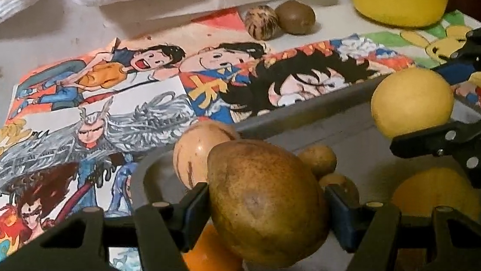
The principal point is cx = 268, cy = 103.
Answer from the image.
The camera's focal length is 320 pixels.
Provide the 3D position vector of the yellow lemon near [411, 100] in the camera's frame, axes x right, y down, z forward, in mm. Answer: (94, -8, 194)
